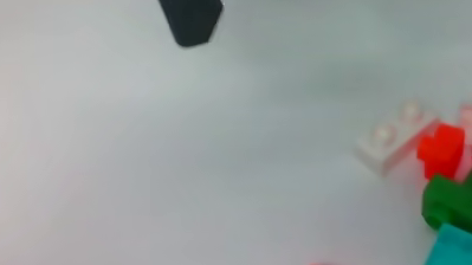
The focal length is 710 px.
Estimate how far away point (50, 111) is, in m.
0.294
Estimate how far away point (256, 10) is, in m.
0.330
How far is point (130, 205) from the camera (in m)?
0.260
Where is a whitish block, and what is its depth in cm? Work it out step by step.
Location: (389, 141)
Edges: (364, 162), (426, 110)
Size in pixels = √((426 − 364)² + (162 − 110)²) = 81 px
Actual size ≈ 3.2 cm
Depth = focal length × actual size ÷ size in pixels = 710 × 3.2 ÷ 81 = 28.0 cm
